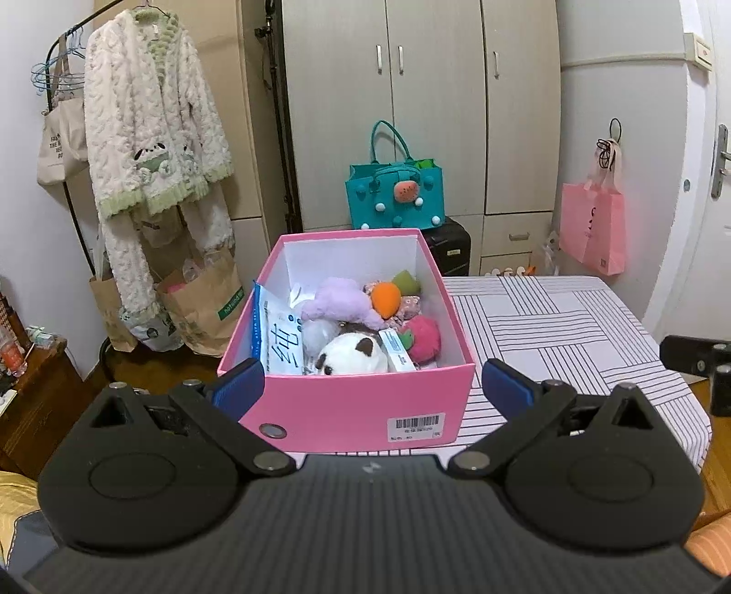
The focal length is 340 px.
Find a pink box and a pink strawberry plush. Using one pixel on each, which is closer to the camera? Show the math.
Pink box: at (357, 411), depth ≈ 25.9 cm
Pink strawberry plush: at (423, 338), depth ≈ 37.1 cm
Comparison: 25.9 < 37.1
Closer: pink box
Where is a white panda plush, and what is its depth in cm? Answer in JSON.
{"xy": [352, 359], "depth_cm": 31.4}
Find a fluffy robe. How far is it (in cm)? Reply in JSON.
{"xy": [151, 151], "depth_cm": 74.2}
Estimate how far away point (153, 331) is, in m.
1.094
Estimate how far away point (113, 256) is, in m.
0.746
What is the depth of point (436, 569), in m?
0.032
